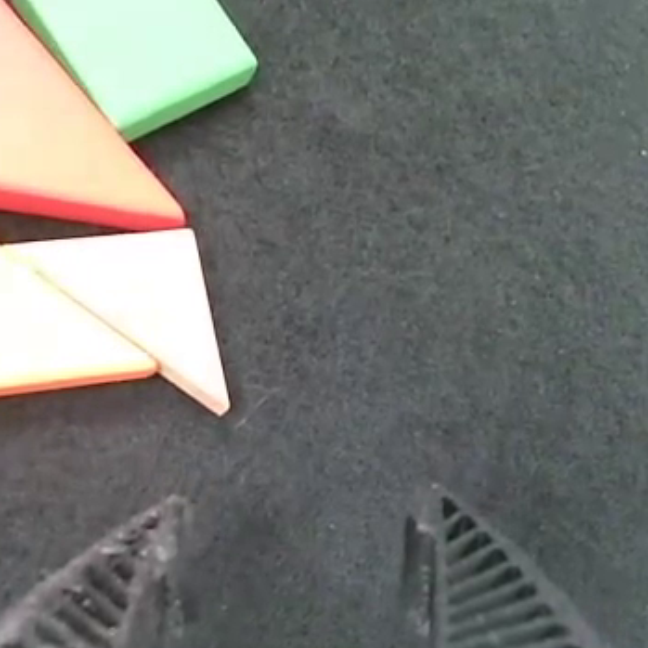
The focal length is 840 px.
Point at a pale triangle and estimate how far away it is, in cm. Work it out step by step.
Position in the image: (145, 301)
Edges: (116, 329), (194, 232)
Size in pixels = √((194 - 116)² + (329 - 232)²) = 124 px
Physical size ≈ 2.3 cm
Distance from the camera = focal length · physical size / size in pixels = 840 · 2.3 / 124 = 15.6 cm
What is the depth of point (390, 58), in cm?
18.0
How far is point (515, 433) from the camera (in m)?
0.17
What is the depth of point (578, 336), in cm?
17.9
